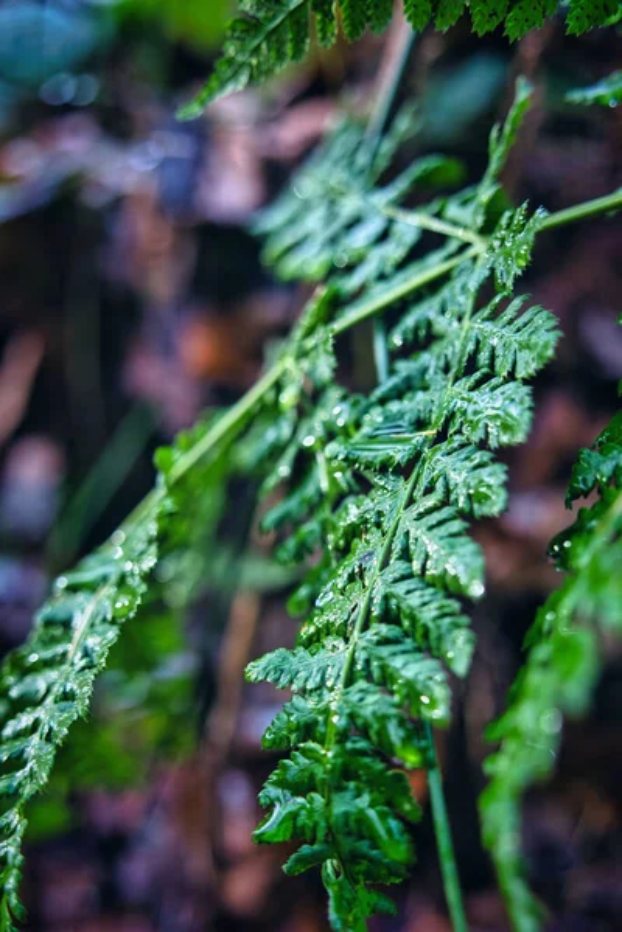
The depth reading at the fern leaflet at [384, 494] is 6.5 inches.
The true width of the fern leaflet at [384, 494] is 1.5 inches.
